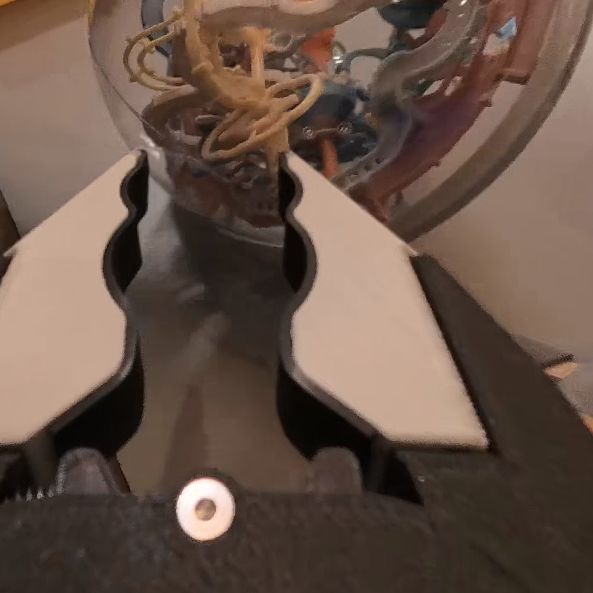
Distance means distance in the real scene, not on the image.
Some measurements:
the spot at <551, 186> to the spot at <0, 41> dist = 43.6 cm.
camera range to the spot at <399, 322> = 8.6 cm.
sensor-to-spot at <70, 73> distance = 33.8 cm.
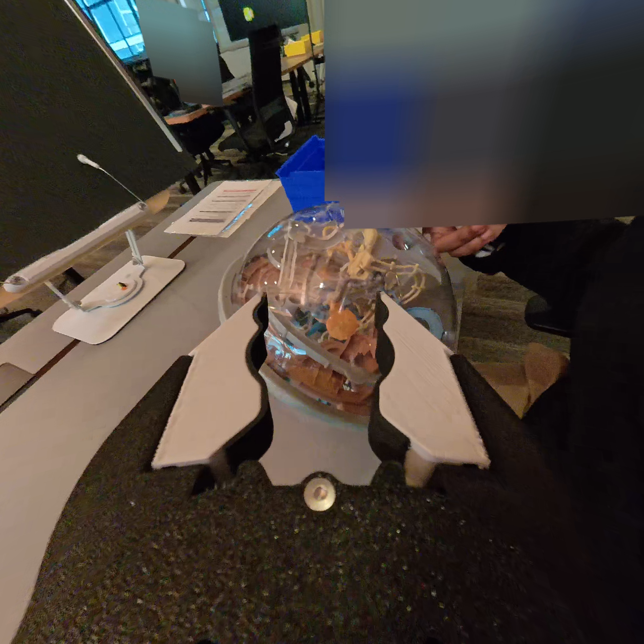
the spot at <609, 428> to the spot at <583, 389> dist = 3.7 cm.
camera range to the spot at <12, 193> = 34.7 cm.
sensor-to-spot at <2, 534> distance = 28.0 cm.
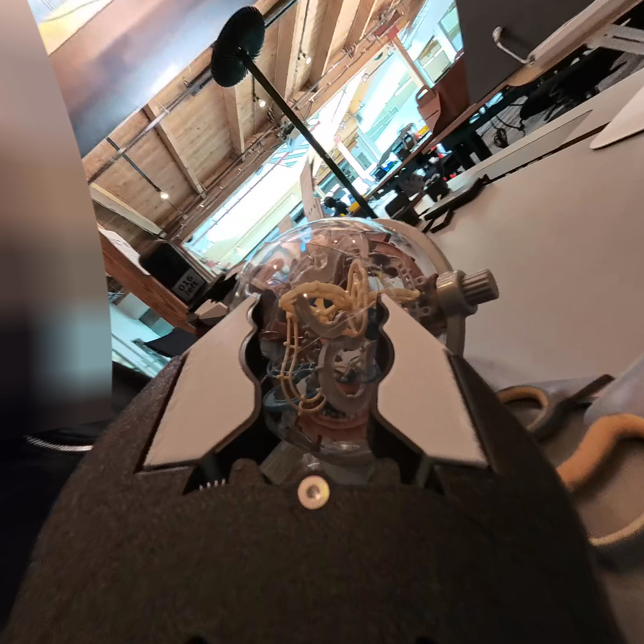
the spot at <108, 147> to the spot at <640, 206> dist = 480.0 cm.
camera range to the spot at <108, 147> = 338.6 cm.
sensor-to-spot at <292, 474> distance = 31.7 cm.
